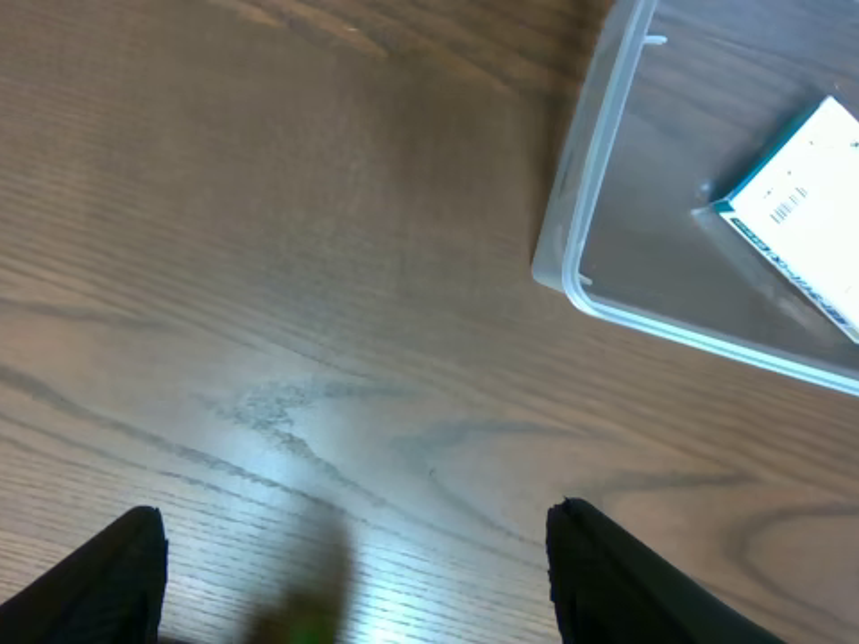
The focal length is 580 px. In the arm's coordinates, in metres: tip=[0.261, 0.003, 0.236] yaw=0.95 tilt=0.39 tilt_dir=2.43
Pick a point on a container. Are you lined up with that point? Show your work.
Container: at (711, 70)
Going straight down, the gripper lands at: (361, 350)
Error right in the picture ≈ 0.199 m
Error up in the picture ≈ 0.163 m
Picture right, in the arm's axes = (cos(yaw), sin(yaw)) = (cos(0.95), sin(0.95)) = (0.582, 0.813)
Picture up, in the arm's axes = (-sin(yaw), cos(yaw)) = (-0.813, 0.582)
Move = error right × picture right + error up × picture up = 0.199 × (0.582, 0.813) + 0.163 × (-0.813, 0.582) = (-0.017, 0.257) m
Target = tip + move = (0.261, 0.003) + (-0.017, 0.257) = (0.244, 0.260) m
Length of the move = √((-0.017)² + 0.257²) = 0.258 m
Lined up (within 0.02 m)? 0.258 ≥ 0.02, so no
